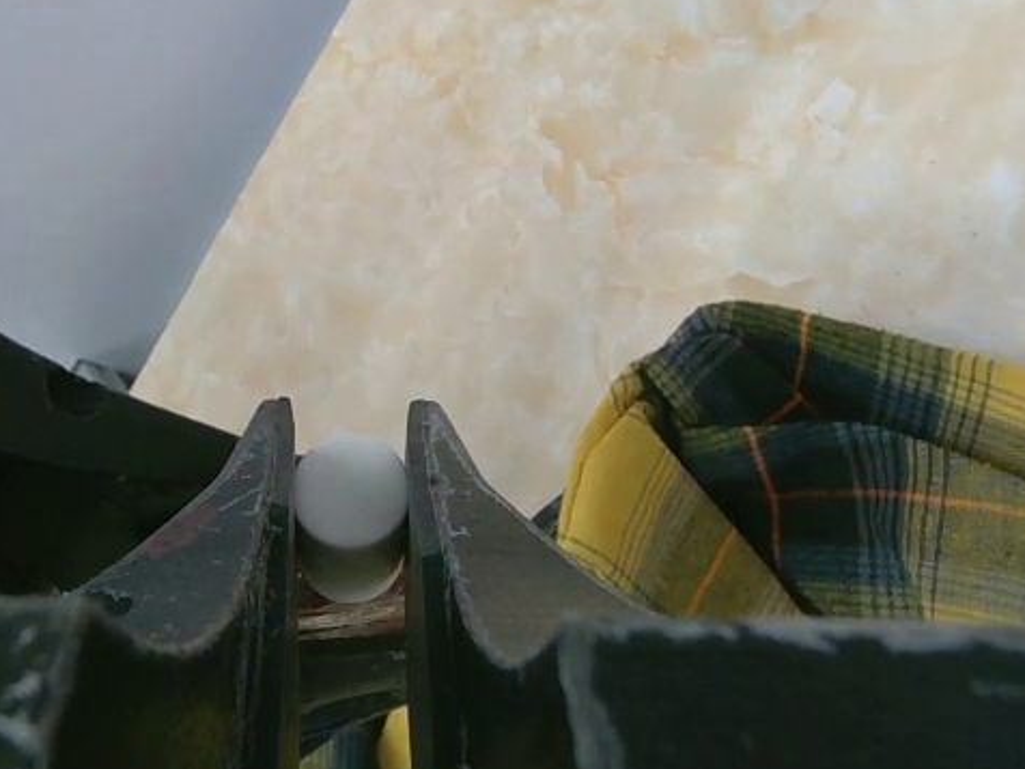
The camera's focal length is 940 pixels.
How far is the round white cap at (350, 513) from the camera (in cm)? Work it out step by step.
Actual size: about 2.3 cm
Edges: (350, 436), (350, 602)
Size in the image = 602 - 436 = 166 px
Distance from the camera = focal length * actual size / size in the image = 940 * 2.3 / 166 = 13.0 cm
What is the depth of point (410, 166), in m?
0.469
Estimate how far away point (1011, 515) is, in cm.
21.8
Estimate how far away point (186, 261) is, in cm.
64.4
